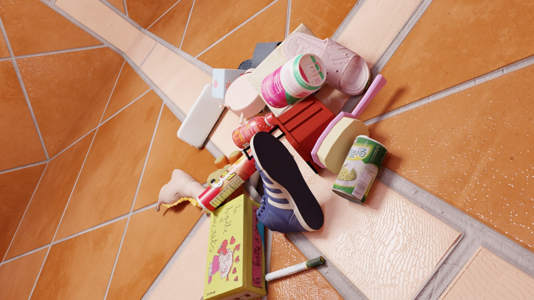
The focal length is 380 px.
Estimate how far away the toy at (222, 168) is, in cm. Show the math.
Opposite edges: (224, 155), (224, 203)
True size across the line of sight ≈ 12.8 cm
Size in the image = 203 − 155 = 48 px
Depth = focal length × true size / size in the image = 380 × 12.8 / 48 = 101.3 cm
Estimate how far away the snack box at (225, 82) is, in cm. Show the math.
Opposite edges: (212, 70), (245, 70)
True size across the line of sight ≈ 10.5 cm
Size in the image = 245 − 212 = 33 px
Depth = focal length × true size / size in the image = 380 × 10.5 / 33 = 120.9 cm
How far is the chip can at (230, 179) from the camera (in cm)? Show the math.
Opposite edges: (202, 207), (253, 156)
True size across the line of sight ≈ 17.6 cm
Size in the image = √((253 − 202)² + (207 − 156)²) = 72 px
Depth = focal length × true size / size in the image = 380 × 17.6 / 72 = 92.9 cm
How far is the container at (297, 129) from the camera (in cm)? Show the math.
Opposite edges: (267, 127), (319, 172)
True size across the line of sight ≈ 15.5 cm
Size in the image = √((319 − 267)² + (172 − 127)²) = 69 px
Depth = focal length × true size / size in the image = 380 × 15.5 / 69 = 85.4 cm
